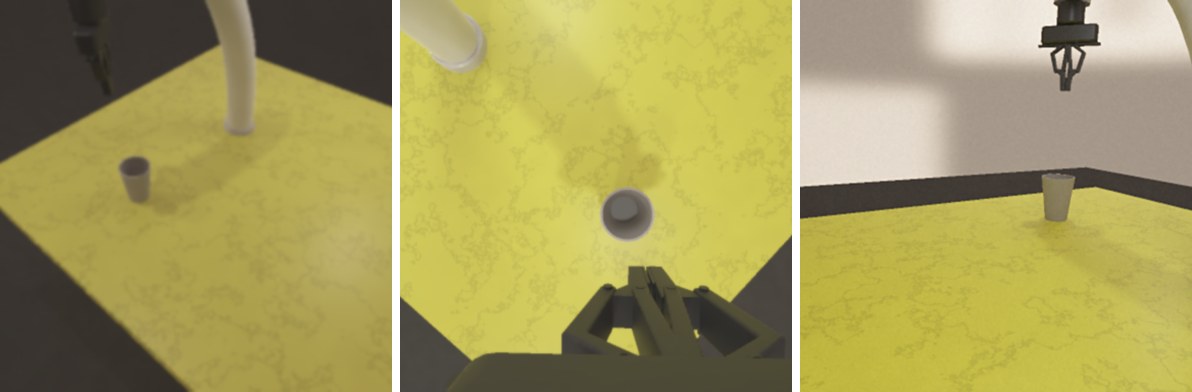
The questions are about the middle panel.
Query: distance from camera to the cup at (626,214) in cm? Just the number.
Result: 43.3
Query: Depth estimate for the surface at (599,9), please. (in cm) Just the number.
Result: 43.5
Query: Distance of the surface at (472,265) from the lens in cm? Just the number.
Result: 45.4
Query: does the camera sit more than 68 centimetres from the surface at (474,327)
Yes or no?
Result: No.
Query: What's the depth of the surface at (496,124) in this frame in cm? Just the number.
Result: 44.8
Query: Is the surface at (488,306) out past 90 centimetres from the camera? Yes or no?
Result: No.
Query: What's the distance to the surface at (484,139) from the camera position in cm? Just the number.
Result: 45.0
